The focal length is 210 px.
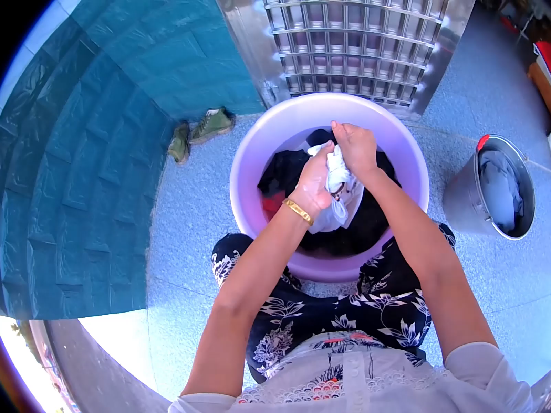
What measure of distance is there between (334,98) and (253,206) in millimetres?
430

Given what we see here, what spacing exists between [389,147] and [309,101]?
0.982 ft

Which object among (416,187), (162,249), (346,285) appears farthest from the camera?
(162,249)

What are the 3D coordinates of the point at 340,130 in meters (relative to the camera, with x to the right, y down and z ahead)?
(0.110, -0.132, 0.335)

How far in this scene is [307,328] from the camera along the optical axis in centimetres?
37.2

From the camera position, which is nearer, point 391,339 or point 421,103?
point 391,339

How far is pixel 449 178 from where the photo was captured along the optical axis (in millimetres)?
612

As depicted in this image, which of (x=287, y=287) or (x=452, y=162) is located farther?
(x=452, y=162)

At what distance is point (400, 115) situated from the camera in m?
0.68

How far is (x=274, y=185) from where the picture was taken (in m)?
0.71

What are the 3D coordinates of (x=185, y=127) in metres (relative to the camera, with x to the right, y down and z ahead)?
(-0.439, -0.377, 0.901)

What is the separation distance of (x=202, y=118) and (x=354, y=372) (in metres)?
1.00

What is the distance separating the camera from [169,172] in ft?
2.98

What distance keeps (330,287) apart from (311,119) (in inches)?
22.35

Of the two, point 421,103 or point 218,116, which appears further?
point 218,116

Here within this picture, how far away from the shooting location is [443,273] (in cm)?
21.6

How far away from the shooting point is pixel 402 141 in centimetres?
51.5

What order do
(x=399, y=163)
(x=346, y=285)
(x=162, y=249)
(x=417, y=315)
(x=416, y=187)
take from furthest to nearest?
(x=162, y=249) > (x=346, y=285) > (x=399, y=163) > (x=416, y=187) > (x=417, y=315)

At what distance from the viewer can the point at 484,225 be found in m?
0.51

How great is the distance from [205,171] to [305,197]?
0.66 metres

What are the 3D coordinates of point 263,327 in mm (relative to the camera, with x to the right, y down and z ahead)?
(-28, 220, 339)

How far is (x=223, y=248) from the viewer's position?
1.152ft

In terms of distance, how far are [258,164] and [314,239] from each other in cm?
30.0
